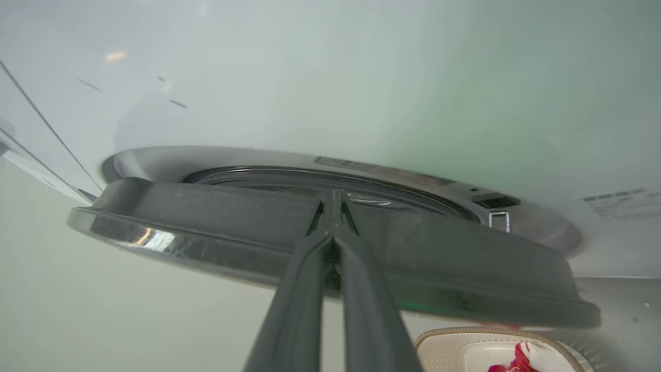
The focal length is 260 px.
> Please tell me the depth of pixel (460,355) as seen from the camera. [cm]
56
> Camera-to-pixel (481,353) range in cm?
53
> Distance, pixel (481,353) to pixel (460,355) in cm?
5
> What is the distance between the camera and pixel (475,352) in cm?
54
